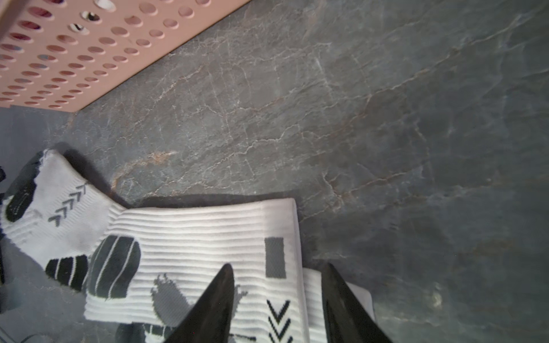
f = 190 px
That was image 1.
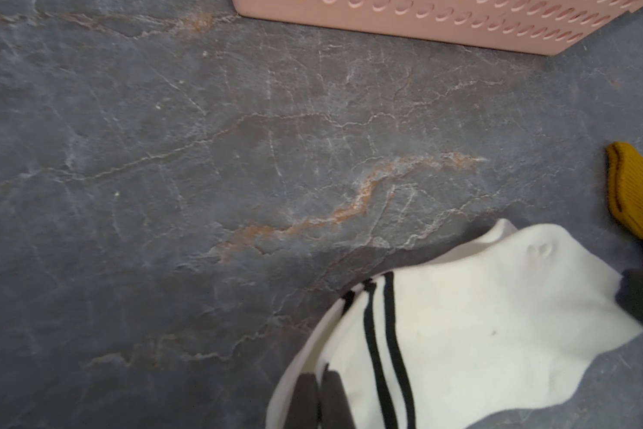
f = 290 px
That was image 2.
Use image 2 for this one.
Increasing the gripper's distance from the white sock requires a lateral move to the left.
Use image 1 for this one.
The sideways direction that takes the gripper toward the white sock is left.
